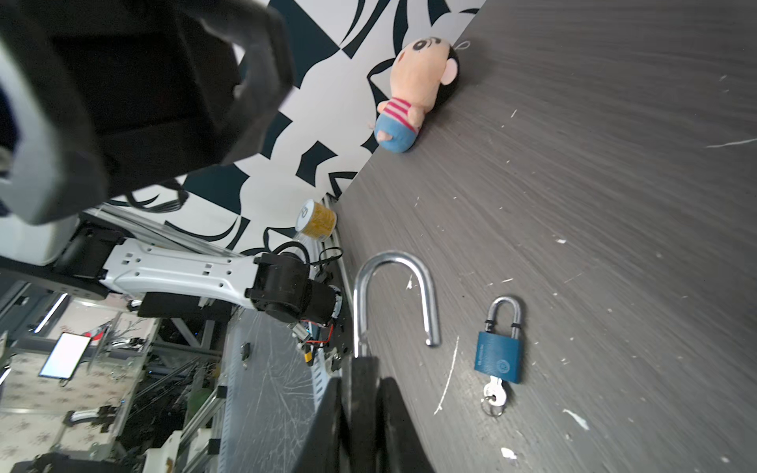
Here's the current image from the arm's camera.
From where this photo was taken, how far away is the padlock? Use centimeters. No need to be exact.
around 24 centimeters
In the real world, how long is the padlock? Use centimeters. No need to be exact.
around 7 centimeters
